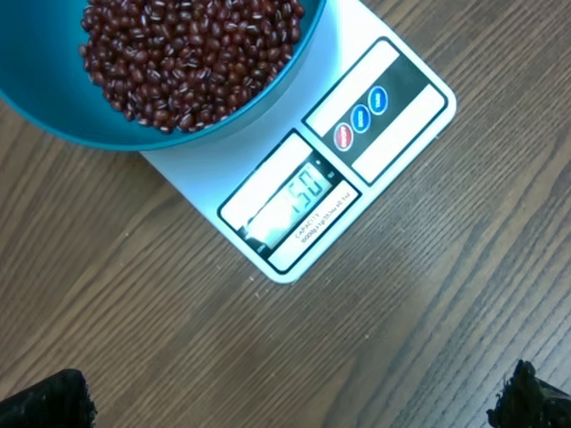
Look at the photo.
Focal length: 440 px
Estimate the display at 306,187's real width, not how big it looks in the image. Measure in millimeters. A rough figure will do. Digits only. 20
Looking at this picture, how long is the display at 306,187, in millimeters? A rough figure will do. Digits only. 54
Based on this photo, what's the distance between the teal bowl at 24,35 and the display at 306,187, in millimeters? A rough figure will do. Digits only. 164
